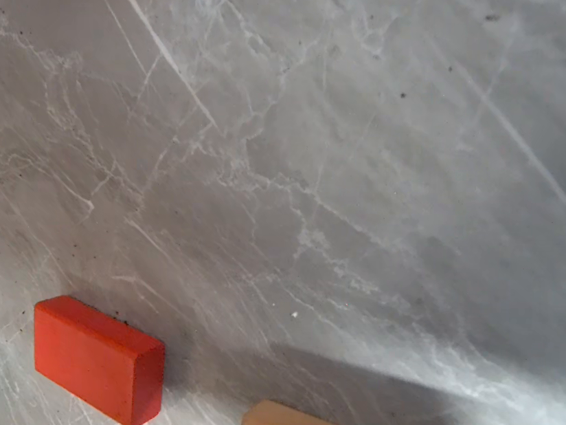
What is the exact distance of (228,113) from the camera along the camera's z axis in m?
0.155

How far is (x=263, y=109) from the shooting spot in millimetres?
148

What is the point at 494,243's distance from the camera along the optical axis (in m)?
0.115

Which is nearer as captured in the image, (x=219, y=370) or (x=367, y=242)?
(x=367, y=242)

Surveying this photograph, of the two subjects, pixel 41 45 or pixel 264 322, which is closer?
pixel 264 322

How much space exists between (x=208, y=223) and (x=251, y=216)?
0.059ft

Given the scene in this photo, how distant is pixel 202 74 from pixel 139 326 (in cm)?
9.4

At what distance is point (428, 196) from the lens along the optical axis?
12.3cm

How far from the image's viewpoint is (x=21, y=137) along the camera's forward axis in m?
0.214

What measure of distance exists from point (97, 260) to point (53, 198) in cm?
3.5

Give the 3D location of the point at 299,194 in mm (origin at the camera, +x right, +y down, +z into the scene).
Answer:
(5, -5, 143)

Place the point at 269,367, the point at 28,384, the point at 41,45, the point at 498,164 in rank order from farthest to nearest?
the point at 28,384, the point at 41,45, the point at 269,367, the point at 498,164

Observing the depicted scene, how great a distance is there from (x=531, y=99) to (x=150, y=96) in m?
0.123

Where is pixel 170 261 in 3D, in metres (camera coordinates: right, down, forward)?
(-0.042, 0.018, 0.173)

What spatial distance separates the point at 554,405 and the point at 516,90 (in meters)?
0.073

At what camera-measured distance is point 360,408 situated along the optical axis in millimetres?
136

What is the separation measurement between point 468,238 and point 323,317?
4.9cm

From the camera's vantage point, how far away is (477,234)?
11.7cm

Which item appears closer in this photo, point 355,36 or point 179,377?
point 355,36

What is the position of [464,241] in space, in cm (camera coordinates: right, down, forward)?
(4.7, 0.7, 11.9)

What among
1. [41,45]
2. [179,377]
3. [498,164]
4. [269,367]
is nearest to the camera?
[498,164]

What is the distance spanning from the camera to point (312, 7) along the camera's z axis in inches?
5.41

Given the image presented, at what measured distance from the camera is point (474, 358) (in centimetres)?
11.8
